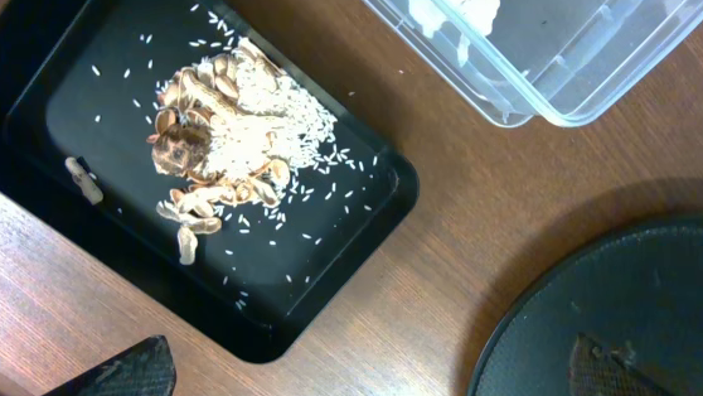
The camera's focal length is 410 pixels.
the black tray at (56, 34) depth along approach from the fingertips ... 23.3 cm
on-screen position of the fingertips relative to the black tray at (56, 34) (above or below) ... below
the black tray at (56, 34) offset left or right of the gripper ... 22.1 cm left
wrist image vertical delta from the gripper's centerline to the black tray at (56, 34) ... 5.8 cm up
